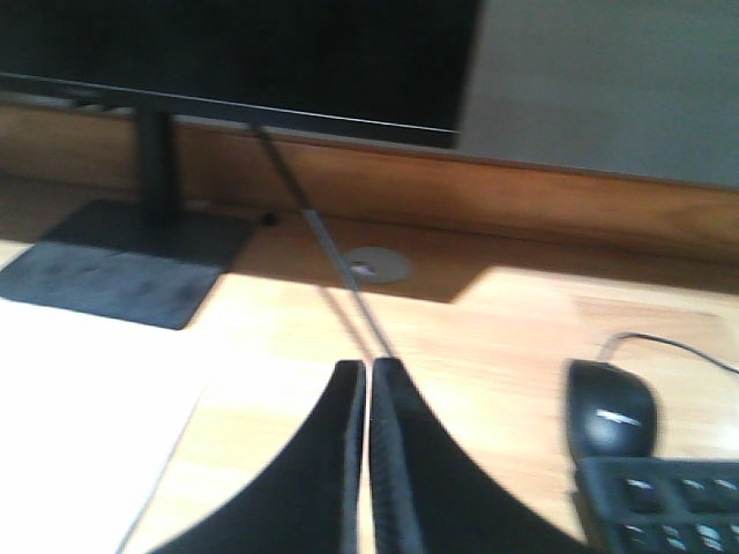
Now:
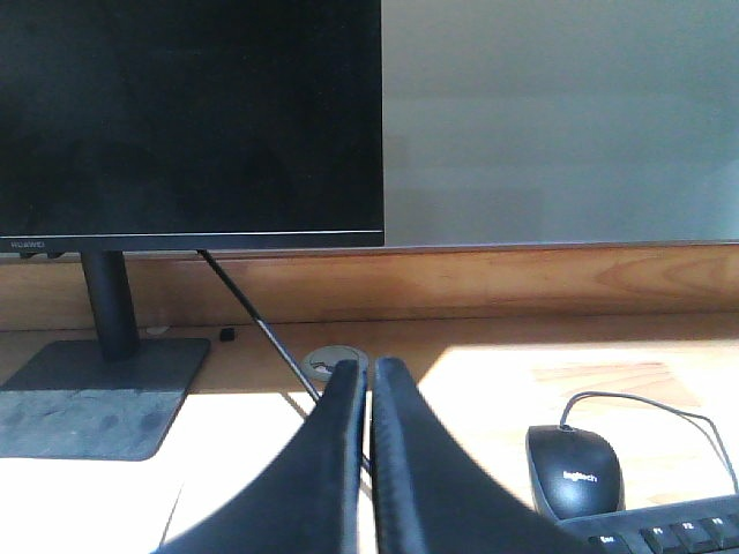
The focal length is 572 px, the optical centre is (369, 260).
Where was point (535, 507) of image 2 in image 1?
[563, 437]
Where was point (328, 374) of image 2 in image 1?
[367, 274]
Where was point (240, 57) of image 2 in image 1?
out of view
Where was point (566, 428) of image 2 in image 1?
[607, 366]
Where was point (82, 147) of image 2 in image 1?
out of view
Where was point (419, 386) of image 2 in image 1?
[459, 300]
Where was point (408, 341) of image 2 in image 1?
[452, 253]
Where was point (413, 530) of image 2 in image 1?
on the gripper
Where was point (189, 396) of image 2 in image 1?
[227, 274]
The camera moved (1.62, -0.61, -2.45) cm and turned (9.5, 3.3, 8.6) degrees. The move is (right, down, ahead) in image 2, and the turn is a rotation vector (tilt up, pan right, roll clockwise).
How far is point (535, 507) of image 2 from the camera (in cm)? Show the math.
In image 1: (563, 437)
Lens distortion: small
Corrected for the turn = (563, 437) rotated by (-9.5, -3.3, -8.6) degrees = (570, 512)
Shift in x = 570 - 535 = 35 px
Pixels from centre = 570 - 369 = 201 px
Depth = (focal length · move right - pixels from centre · move ahead) / shift = (572 · 1.62 - 201 · (-2.45)) / 35 = (926.64 - (-492.45)) / 35 = 1419.09 / 35 = 40.5 cm
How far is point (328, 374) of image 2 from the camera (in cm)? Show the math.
In image 1: (367, 274)
Lens distortion: small
Corrected for the turn = (367, 274) rotated by (-9.5, -3.3, -8.6) degrees = (343, 373)
Shift in x = 343 - 328 = 15 px
Pixels from centre = 343 - 369 = -26 px
Depth = (focal length · move right - pixels from centre · move ahead) / shift = (572 · 1.62 - (-26) · (-2.45)) / 15 = (926.64 - 63.7) / 15 = 862.94 / 15 = 57.5 cm
